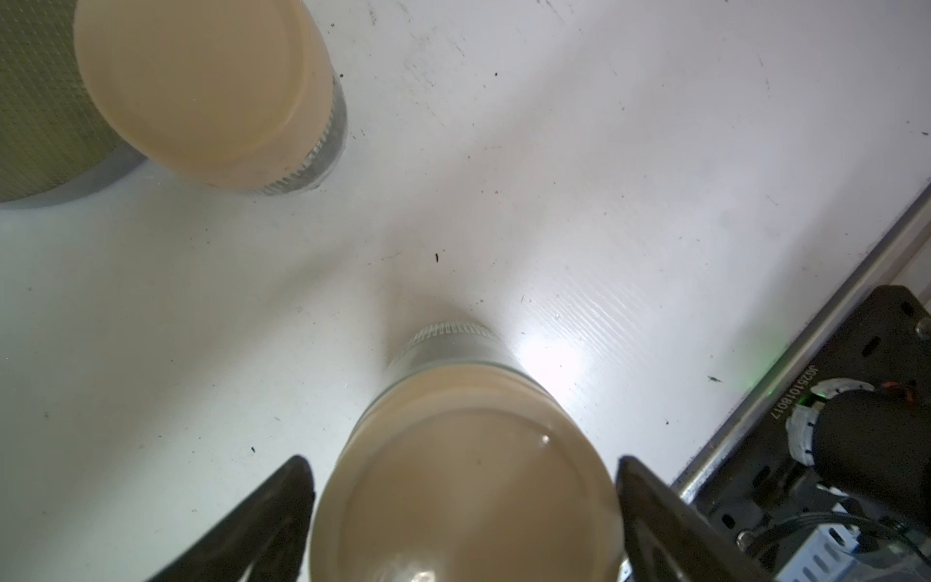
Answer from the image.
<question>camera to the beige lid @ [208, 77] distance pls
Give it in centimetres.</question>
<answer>approx. 11.6cm</answer>
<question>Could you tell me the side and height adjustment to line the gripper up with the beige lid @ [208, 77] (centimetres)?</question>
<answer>left 9.2cm, then up 9.9cm</answer>
